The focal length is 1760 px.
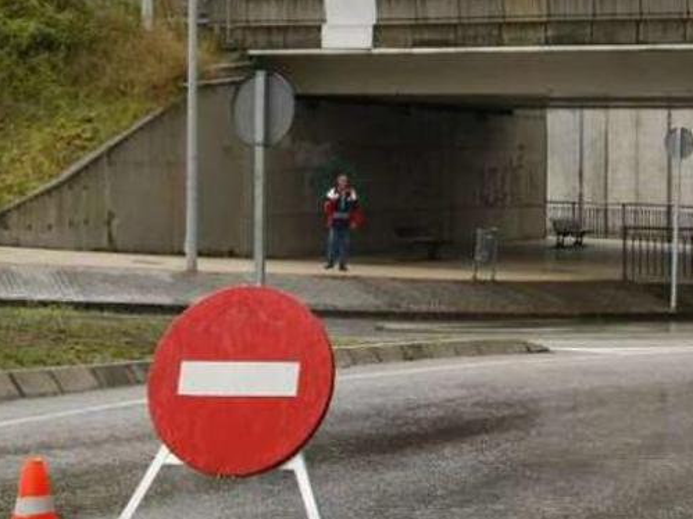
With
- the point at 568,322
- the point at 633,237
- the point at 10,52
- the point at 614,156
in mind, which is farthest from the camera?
the point at 614,156

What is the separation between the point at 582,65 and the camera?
34148 mm

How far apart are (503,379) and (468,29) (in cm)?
1908

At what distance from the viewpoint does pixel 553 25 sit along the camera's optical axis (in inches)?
1274

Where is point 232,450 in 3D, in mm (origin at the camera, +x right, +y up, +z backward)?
(-489, -825, -7671)

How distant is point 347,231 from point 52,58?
7.92 meters

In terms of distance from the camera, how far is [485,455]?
10058 millimetres

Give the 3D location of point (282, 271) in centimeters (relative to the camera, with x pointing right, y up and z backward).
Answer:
(-112, -21, -3125)

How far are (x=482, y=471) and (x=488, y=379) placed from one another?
5.34 meters

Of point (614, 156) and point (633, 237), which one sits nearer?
point (633, 237)

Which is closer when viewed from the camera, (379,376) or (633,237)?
(379,376)

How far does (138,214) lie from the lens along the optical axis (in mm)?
33270

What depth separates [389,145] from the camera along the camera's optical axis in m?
40.7

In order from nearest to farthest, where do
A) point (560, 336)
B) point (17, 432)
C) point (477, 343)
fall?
point (17, 432) < point (477, 343) < point (560, 336)

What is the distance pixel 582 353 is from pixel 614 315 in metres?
10.1

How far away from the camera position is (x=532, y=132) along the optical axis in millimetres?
49802

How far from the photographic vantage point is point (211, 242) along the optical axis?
34492mm

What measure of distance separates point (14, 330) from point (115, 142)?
17471 millimetres

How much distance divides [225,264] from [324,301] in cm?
484

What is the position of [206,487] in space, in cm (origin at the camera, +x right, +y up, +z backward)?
(-70, -115, -898)

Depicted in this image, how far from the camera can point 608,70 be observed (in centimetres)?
3414

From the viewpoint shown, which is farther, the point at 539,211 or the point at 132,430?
the point at 539,211

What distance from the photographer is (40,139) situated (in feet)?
111
